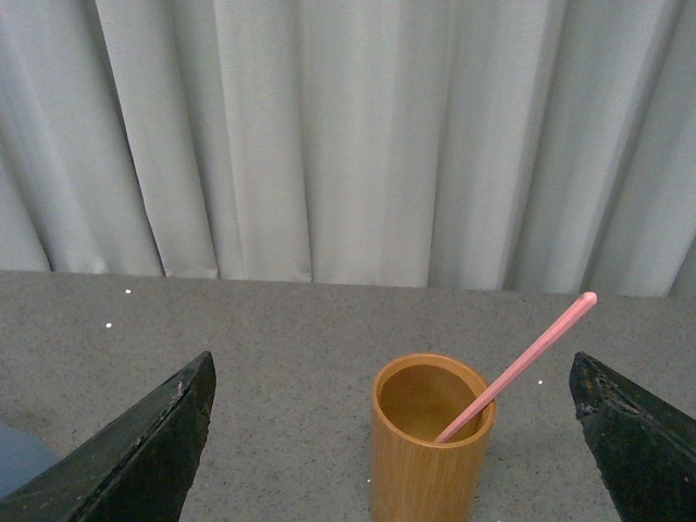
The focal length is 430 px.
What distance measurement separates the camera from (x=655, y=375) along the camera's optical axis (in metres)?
0.478

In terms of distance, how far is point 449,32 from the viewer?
0.492 meters

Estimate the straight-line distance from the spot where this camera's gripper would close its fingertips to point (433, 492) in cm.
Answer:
22.1

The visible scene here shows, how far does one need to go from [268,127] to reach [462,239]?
308mm

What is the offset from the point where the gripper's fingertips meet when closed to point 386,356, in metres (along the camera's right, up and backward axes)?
(0.037, -0.082, -0.404)

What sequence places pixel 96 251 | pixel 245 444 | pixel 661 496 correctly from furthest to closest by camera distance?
pixel 96 251 > pixel 245 444 > pixel 661 496

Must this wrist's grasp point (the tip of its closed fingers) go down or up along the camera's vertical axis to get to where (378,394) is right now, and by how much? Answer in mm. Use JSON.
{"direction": "down", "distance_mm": 65}

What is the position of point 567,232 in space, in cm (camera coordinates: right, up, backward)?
(30.3, 4.7, -59.5)

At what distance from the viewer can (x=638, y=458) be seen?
0.259 feet

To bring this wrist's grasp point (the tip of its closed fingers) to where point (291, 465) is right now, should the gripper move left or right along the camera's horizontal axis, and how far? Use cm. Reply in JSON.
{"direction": "left", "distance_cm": 5.8}

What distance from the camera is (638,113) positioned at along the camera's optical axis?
0.517 m

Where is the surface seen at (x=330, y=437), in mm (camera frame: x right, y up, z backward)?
(-17, -162, -408)

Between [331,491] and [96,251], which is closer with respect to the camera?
[331,491]

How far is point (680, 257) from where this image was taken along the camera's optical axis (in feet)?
1.898

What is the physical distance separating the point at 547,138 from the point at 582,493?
0.417 metres

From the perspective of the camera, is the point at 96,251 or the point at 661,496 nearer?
the point at 661,496

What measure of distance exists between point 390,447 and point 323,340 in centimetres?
25.8

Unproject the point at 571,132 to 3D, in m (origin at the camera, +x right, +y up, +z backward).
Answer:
(0.285, 0.171, -0.548)

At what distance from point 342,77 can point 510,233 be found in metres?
0.304

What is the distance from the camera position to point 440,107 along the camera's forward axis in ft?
1.746

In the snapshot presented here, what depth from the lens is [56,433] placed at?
0.414 m

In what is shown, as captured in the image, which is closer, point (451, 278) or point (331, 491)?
point (331, 491)

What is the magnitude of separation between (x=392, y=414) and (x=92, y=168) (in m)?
0.499

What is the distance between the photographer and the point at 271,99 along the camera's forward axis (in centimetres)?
49.7

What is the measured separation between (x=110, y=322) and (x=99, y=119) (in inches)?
10.09

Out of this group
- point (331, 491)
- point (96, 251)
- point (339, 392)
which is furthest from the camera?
point (96, 251)

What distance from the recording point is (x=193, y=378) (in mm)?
87
